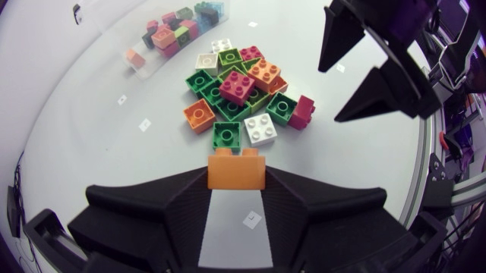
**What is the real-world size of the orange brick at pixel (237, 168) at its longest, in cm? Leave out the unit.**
3.2

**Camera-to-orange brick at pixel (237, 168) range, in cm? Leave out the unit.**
9.3

